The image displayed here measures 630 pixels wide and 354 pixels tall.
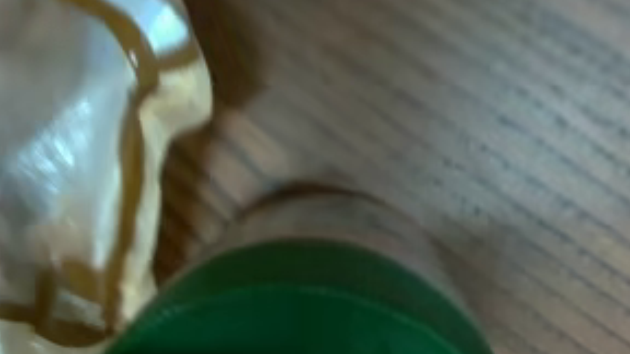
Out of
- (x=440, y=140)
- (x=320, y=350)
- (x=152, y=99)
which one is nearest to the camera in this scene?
(x=320, y=350)

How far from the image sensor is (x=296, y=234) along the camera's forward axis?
118 mm

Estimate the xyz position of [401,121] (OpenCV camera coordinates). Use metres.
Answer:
(0.020, -0.013, 0.166)

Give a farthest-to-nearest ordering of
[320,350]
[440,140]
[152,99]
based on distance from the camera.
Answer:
1. [440,140]
2. [152,99]
3. [320,350]

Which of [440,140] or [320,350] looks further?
[440,140]

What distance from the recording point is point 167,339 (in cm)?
8.7

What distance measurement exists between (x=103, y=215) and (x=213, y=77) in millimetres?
42

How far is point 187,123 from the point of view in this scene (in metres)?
0.146

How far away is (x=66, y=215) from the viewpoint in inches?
5.84

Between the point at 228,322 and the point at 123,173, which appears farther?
the point at 123,173

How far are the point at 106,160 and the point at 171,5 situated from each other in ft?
0.110

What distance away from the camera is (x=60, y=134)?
0.144 m

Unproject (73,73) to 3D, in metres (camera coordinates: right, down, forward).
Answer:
(-0.047, -0.020, 0.141)

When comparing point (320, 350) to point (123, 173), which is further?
point (123, 173)

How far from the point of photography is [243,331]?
0.087 metres

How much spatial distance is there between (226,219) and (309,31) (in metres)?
0.049

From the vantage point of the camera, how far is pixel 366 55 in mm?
166

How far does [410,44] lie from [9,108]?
3.42 inches

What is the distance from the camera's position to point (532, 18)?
6.36 inches

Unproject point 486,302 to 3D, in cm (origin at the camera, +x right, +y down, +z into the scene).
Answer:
(4.1, 3.0, 16.9)

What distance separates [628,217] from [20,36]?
0.451 feet

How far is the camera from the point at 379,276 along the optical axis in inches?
3.86

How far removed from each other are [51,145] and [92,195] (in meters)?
0.013
